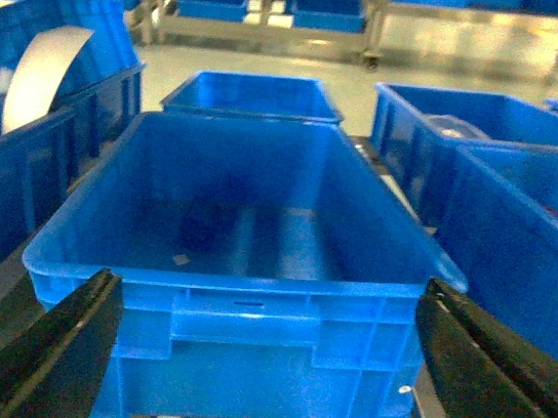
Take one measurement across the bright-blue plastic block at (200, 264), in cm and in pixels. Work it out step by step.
True span ≈ 31.1 cm
Opposite edges: (25, 263), (455, 267)
Span in pixels = √((455 - 25)² + (267 - 263)²) = 430 px
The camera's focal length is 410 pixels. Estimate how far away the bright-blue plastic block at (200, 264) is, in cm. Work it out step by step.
Depth = focal length · true span / span in pixels = 410 · 31.1 / 430 = 29.7 cm
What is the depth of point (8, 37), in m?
0.670
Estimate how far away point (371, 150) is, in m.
1.059
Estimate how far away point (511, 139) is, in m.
0.999
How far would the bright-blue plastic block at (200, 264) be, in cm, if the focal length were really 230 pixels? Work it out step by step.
Depth = focal length · true span / span in pixels = 230 · 31.1 / 430 = 16.6 cm
